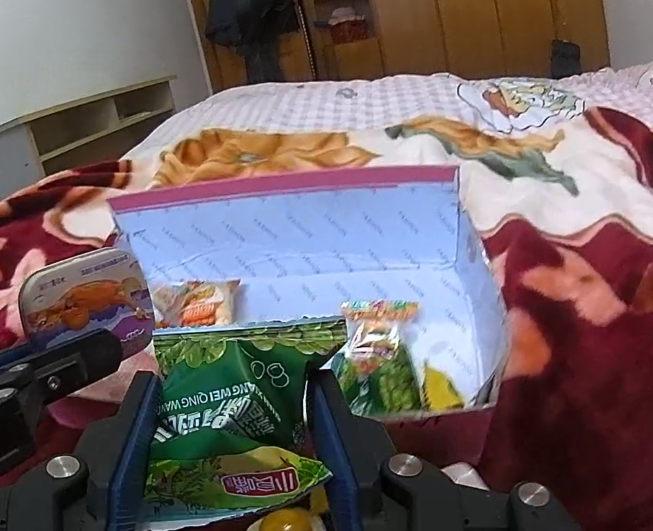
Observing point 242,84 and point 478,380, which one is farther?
point 242,84

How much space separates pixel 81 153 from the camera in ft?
5.02

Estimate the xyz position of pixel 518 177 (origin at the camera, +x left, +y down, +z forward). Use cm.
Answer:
(-26.0, -11.4, 54.3)

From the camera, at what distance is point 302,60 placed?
3110 millimetres

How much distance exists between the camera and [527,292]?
27.0 centimetres

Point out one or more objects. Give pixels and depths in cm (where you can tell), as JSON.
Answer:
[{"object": "green snack bag", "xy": [229, 403], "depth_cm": 10.2}, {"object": "dark red floral blanket", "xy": [632, 324]}]

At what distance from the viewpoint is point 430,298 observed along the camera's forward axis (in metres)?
0.31

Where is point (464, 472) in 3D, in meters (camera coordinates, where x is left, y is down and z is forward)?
(-0.059, 0.081, 0.158)

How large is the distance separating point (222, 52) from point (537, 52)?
2.40 m

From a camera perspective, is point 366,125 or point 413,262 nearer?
point 413,262

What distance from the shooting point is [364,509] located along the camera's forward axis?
0.07 meters

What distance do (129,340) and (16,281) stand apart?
37.1 centimetres

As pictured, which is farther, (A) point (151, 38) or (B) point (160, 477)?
(A) point (151, 38)

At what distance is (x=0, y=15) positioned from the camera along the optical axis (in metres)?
1.31

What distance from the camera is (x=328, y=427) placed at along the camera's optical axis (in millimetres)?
94

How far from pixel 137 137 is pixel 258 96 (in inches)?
38.50

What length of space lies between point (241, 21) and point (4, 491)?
11.008 ft

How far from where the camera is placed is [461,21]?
241.2 cm
